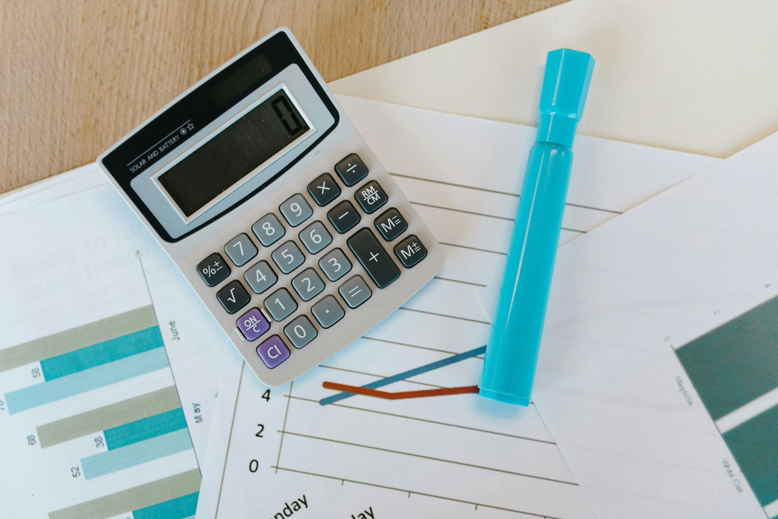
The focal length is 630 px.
(1) Pixel <282, 300> to the black display panel located at <207, 113>, how far? I need it in m. Round it.
Solution: 0.07 m
(2) How far into the scene is the highlighter cap, counting from the camera? I need it in m. Round it.
Solution: 0.23 m
(3) Work out how far pixel <638, 147> is from the camera's viewpoint. I need it in m. Round it.
Solution: 0.25 m
